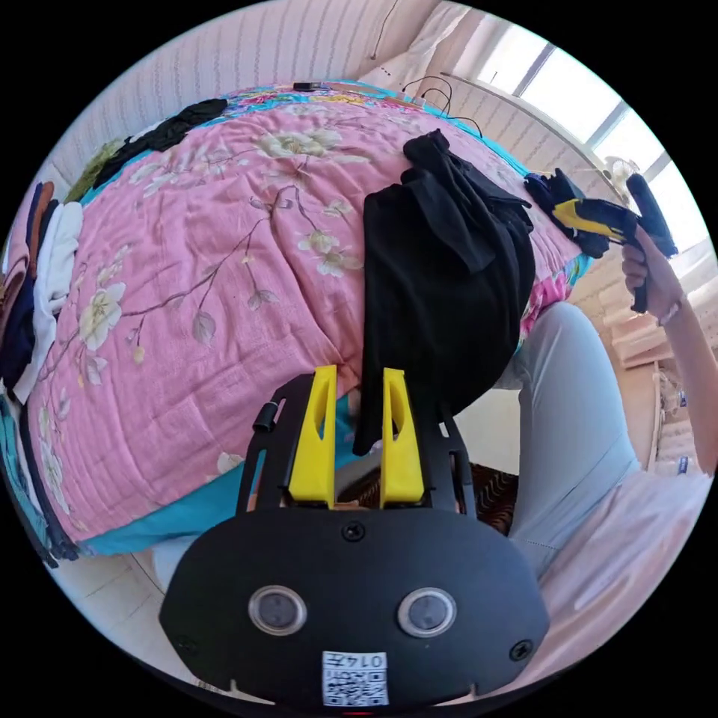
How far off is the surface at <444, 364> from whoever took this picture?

I'd estimate 198 mm.

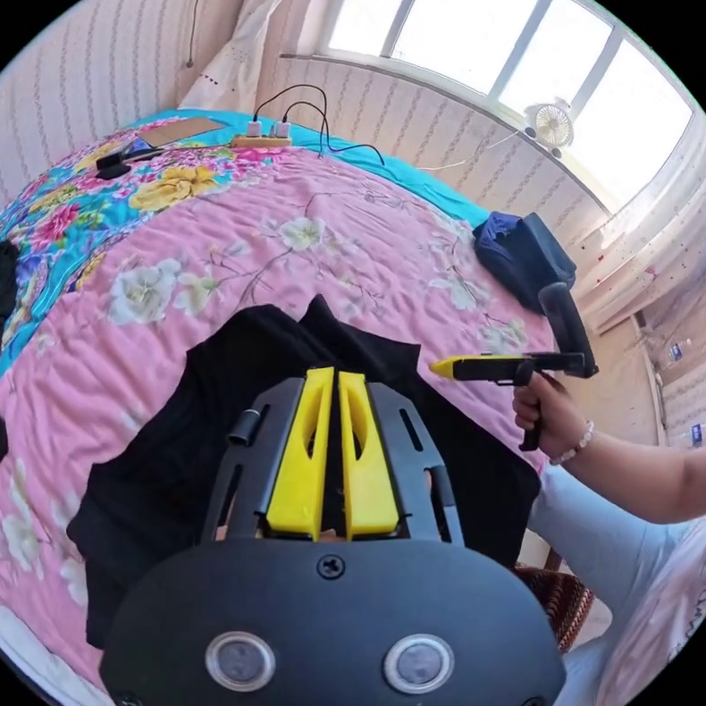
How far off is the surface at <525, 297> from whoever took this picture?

I'd estimate 522 mm.

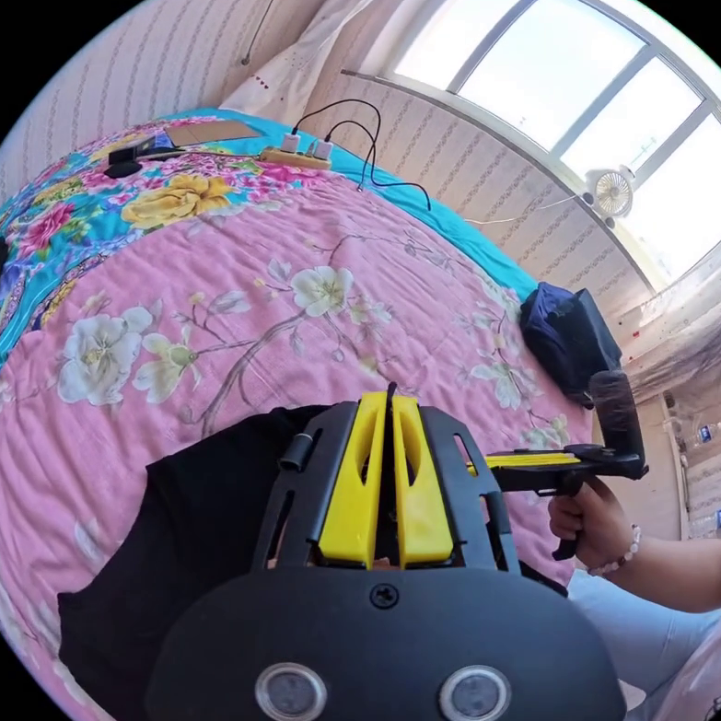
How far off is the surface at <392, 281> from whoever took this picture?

I'd estimate 432 mm.

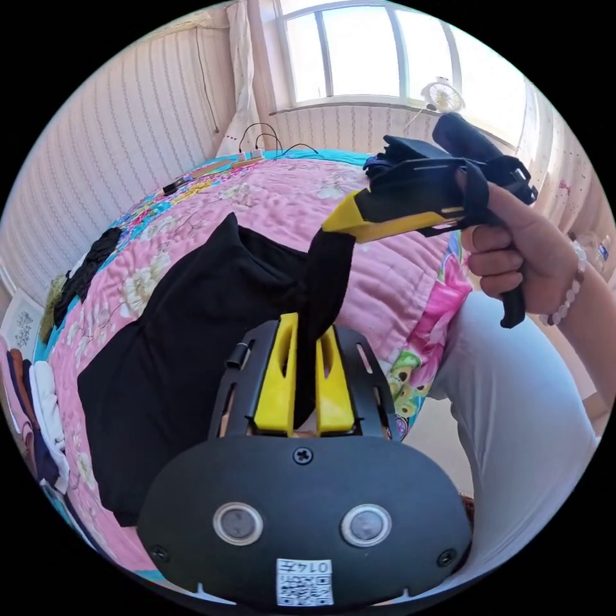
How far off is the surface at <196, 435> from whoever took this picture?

I'd estimate 139 mm.

